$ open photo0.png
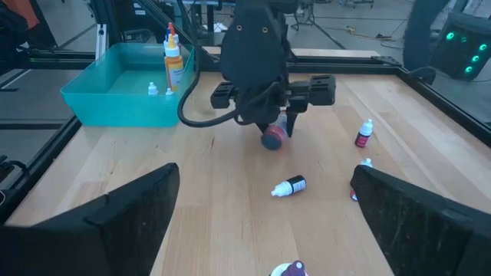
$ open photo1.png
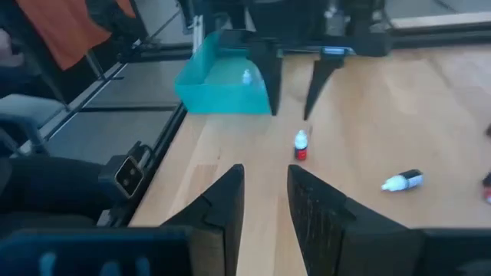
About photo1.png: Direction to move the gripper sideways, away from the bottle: left.
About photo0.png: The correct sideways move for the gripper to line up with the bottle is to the right.
